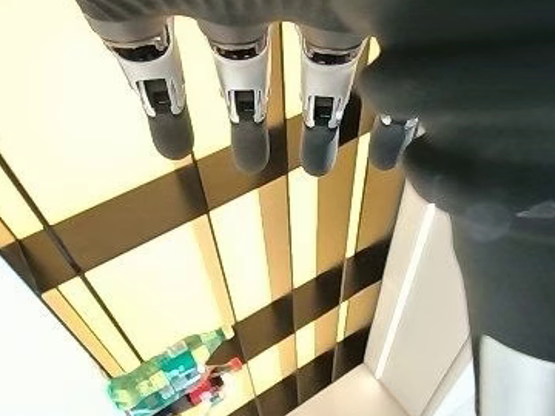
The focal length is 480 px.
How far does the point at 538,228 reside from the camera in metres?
0.059

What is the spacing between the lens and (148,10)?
85 mm

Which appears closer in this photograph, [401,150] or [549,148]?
[549,148]

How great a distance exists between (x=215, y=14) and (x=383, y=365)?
161.5cm

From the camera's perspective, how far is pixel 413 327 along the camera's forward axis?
1.283 meters

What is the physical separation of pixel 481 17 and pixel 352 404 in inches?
66.84

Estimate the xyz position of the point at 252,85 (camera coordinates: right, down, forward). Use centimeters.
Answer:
(-0.7, -3.4, 13.8)

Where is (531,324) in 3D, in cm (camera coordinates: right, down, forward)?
(3.7, 1.7, 6.9)

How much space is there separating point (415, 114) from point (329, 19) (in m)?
0.029

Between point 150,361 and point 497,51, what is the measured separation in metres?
0.849

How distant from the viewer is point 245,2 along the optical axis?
0.269 ft

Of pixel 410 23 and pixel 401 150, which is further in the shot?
pixel 401 150

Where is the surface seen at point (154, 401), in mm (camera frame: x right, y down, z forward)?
(-216, 344, 817)

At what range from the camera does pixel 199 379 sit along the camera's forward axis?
0.877 meters

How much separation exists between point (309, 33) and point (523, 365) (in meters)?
0.074

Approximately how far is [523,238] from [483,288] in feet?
0.049

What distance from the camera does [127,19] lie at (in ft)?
0.286

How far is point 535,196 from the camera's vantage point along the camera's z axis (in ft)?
0.186

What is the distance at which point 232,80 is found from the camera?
0.445 feet

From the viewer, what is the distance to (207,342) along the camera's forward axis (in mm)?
846
